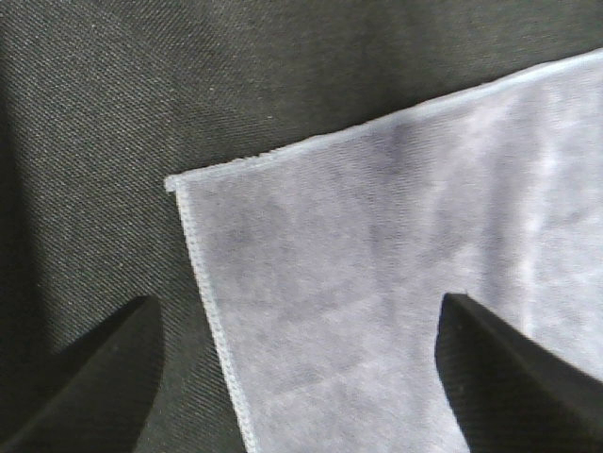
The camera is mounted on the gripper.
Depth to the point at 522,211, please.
22.5 cm

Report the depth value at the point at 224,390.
22.3 cm

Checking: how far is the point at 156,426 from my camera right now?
22.2 cm

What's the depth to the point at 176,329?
22.3 cm

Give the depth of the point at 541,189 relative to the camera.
22.5 cm

